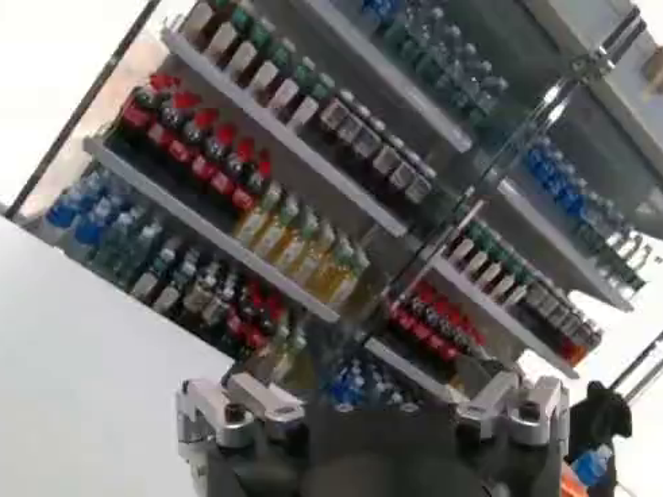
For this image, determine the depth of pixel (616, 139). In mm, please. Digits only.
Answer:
1475
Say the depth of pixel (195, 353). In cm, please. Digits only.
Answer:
58.4
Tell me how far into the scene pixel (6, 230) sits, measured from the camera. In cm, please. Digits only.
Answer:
52.4
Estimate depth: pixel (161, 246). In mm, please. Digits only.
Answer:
1360
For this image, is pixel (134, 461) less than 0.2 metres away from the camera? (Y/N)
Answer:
N
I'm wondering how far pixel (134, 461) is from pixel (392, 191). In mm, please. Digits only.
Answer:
1172
